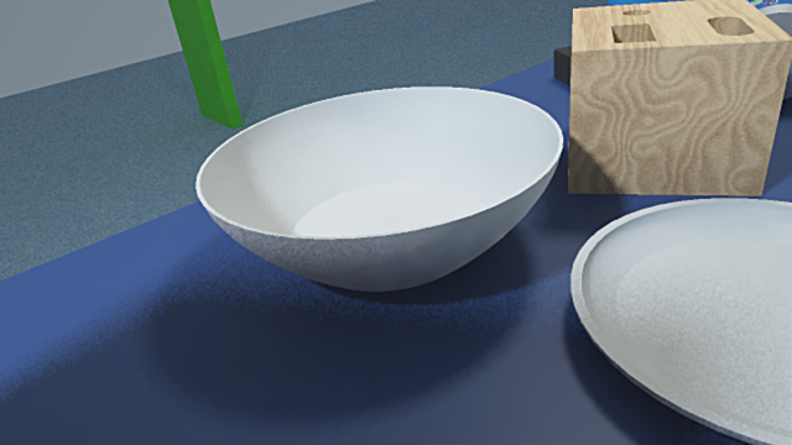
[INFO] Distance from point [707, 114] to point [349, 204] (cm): 18.9 cm
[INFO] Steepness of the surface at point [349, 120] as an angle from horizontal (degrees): 62°
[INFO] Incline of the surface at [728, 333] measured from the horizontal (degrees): 0°
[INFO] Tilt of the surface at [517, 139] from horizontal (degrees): 59°
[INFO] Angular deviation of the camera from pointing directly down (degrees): 60°
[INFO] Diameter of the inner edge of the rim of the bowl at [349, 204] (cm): 16.9 cm
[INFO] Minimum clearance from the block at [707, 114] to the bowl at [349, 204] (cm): 1.8 cm
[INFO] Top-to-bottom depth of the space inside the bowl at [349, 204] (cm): 4.6 cm
